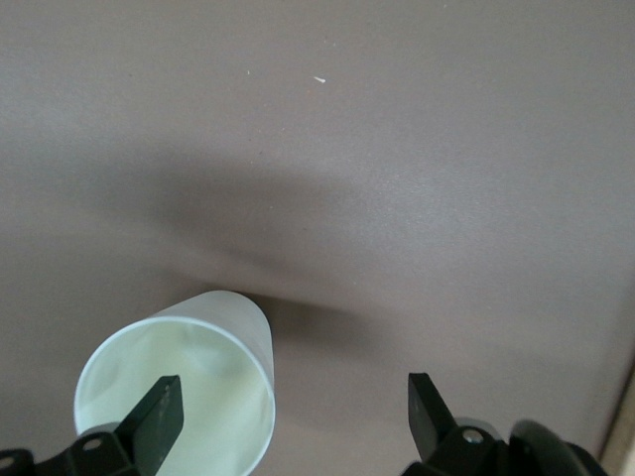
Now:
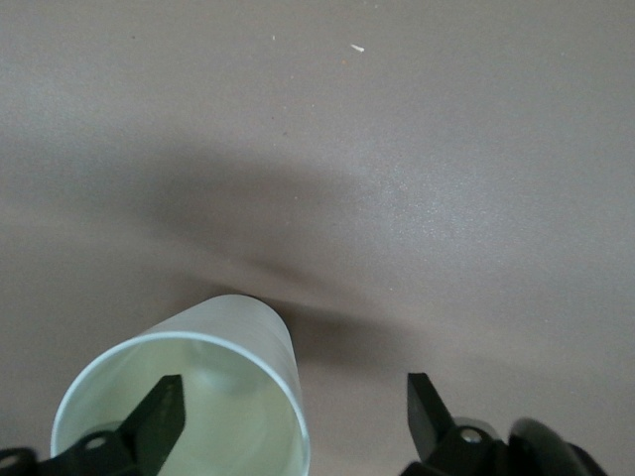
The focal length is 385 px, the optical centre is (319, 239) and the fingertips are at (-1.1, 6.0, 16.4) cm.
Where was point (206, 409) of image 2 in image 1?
[200, 387]
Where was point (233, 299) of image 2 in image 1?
[226, 293]
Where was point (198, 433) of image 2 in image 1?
[193, 408]
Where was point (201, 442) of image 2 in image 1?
[195, 412]
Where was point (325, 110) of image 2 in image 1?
[294, 132]
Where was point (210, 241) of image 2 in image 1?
[203, 238]
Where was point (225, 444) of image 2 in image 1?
[215, 414]
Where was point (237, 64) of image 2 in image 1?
[218, 95]
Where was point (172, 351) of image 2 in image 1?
[170, 334]
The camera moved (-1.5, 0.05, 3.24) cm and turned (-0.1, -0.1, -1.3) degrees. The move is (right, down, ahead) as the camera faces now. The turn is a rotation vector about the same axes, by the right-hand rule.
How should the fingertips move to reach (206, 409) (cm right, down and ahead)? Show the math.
Same point in image 1: (200, 387)
Lens distortion: small
With the camera's turn undone = (200, 387) rotated by (0.1, 0.1, 1.3) degrees = (197, 383)
Parallax in y = 383 - 409 = -26 px
Pixels from centre = 383 - 239 = 144 px
Depth = (focal length * move down - pixels from centre * move ahead) / parallax = (385 * 0.05 - 144 * 3.24) / (-26) = (19.25 - 466.56) / (-26) = -447.31 / (-26) = 17.2 cm
Right of the camera = (x - centre x) * depth / focal length = (206 - 319) * 17.2 / 385 = -5.0 cm
Down from the camera = (y - centre y) * depth / focal length = (409 - 239) * 17.2 / 385 = 7.6 cm
From the fingertips = (right, down, depth) - fingertips = (-5.0, 7.6, 17.2) - (-1.1, 6.0, 16.4) = (-3.9, 1.6, 0.8) cm
Between the fingers? maybe
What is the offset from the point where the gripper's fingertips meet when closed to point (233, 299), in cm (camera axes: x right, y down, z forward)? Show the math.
Same point in image 1: (226, 293)
Lens distortion: small, but the parallax is too slight for a reliable depth
Depth by eye: about 17.7 cm
Right of the camera = (x - centre x) * depth / focal length = (233 - 319) * 17.7 / 385 = -4.0 cm
Down from the camera = (y - centre y) * depth / focal length = (299 - 239) * 17.7 / 385 = 2.8 cm
From the fingertips = (right, down, depth) - fingertips = (-4.0, 2.8, 17.7) - (-1.1, 6.0, 16.4) = (-2.9, -3.2, 1.3) cm
Between the fingers? no
